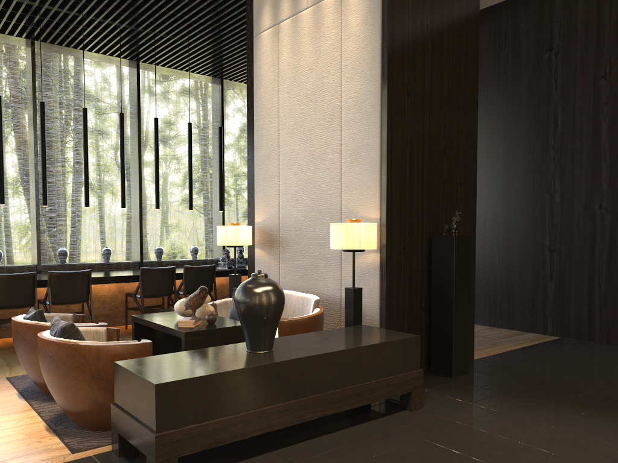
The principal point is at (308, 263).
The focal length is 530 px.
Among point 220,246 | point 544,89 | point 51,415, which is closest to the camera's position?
point 51,415

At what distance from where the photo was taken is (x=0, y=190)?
20.5ft

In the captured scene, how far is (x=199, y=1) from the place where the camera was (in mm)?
6344

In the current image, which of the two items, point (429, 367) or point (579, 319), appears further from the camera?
point (579, 319)

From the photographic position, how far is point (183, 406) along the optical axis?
2629 mm

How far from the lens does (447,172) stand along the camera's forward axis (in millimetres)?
4846

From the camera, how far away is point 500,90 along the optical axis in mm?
6851

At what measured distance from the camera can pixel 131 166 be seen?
8.69 m

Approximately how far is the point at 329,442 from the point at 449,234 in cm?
249

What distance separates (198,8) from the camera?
6.38 meters

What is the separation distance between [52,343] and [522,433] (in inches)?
115

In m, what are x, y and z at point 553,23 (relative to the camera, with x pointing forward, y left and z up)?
(6.28, -2.88, 2.82)

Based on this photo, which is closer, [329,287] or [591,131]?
[329,287]

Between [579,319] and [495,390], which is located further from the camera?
[579,319]

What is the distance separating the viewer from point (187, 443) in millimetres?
2631

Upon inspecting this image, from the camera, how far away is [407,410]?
3717mm

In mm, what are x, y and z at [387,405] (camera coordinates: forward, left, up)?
(3821, -563, -1019)

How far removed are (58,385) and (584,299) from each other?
5.50 metres

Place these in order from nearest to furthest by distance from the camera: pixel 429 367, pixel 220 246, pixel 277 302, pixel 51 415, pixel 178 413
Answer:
1. pixel 178 413
2. pixel 277 302
3. pixel 51 415
4. pixel 429 367
5. pixel 220 246

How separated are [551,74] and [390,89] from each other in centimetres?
308

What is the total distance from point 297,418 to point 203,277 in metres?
4.28

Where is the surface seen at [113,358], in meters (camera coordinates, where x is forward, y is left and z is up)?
(3.22, 1.18, -0.57)

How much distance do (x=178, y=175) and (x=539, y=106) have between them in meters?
5.57
